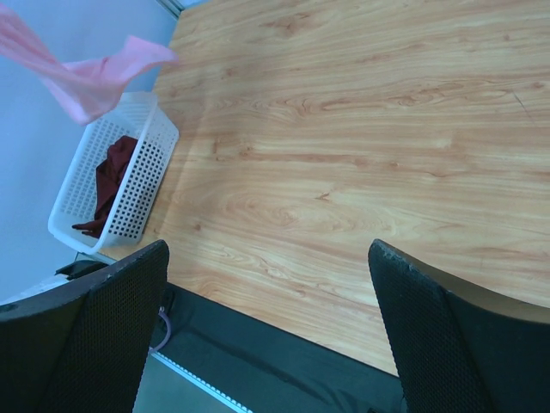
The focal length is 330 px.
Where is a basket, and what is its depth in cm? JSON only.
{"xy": [138, 118], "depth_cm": 80.6}
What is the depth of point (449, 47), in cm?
46.3
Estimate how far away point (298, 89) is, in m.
0.60
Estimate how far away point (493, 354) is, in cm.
6.8
